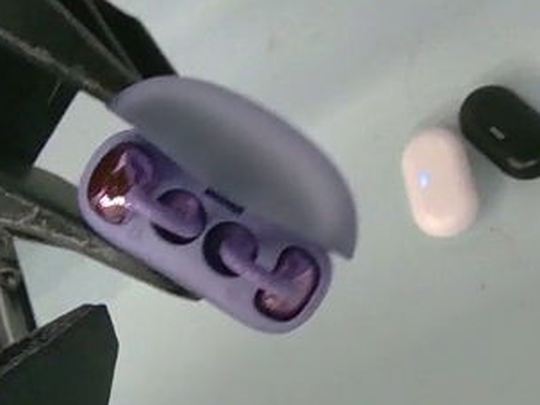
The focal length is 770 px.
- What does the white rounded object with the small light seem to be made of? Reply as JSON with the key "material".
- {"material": "plastic"}
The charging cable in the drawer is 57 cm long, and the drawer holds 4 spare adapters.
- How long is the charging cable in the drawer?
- The charging cable in the drawer is 57 cm long.
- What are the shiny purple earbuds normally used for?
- Listening to audio
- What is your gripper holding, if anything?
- An open purple earbud case
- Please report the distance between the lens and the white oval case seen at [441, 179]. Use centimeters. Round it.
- From the lens, the white oval case seen at [441, 179] is about 44 centimetres away.
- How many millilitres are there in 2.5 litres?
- There are 2,500 millilitres in 2.5 litres.
